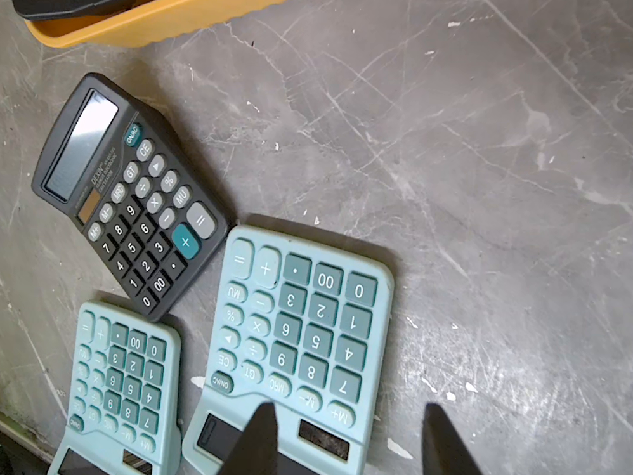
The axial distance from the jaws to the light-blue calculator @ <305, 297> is 14.1 cm.
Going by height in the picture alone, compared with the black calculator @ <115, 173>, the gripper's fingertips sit lower.
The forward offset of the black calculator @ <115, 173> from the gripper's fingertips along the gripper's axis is 22.9 cm.
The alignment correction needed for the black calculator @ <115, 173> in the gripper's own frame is 17.3 cm left and 5.1 cm down.
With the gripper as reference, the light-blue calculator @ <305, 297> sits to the left.
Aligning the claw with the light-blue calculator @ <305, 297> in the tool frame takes 2.2 cm left and 8.7 cm down.
